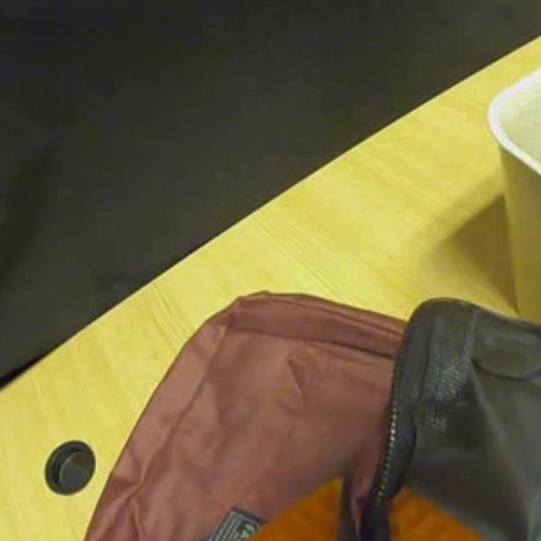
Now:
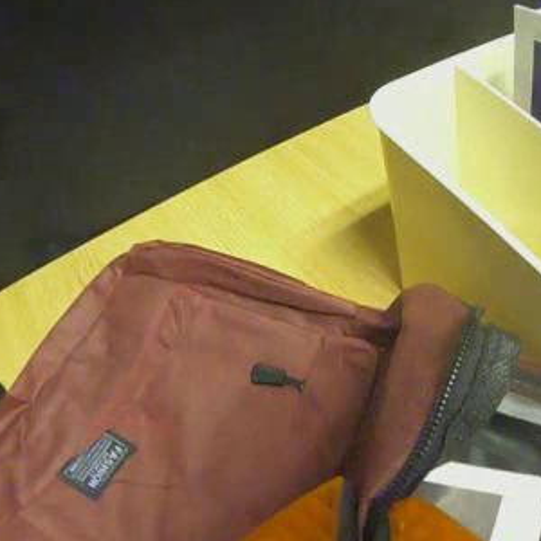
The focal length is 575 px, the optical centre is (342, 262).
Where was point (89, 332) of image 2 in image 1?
[194, 399]
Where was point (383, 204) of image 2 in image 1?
[484, 215]
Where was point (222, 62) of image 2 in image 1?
[288, 70]
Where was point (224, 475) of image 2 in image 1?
out of view
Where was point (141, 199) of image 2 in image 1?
[209, 226]
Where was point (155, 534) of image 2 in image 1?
out of view
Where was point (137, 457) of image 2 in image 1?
hidden
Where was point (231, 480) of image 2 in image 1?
out of view
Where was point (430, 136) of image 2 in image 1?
out of view
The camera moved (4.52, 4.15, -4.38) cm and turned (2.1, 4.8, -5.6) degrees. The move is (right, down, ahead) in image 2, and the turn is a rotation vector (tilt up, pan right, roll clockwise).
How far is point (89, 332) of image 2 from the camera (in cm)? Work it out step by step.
In image 1: (194, 399)
Lens distortion: too large to triangulate
Depth ≈ 36.6 cm
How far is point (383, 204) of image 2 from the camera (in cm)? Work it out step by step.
In image 1: (484, 215)
Lens distortion: too large to triangulate
Depth ≈ 55.7 cm
